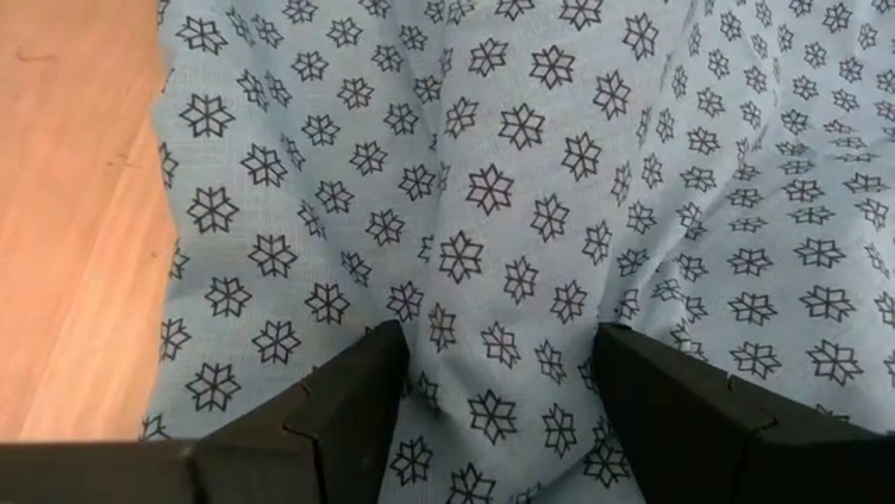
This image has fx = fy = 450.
in-plane offset from the gripper's centerline to the cloth located at (532, 210): Right 0.8 cm, up 3.1 cm.
the cloth located at (532, 210) distance from lens: 10.1 cm.
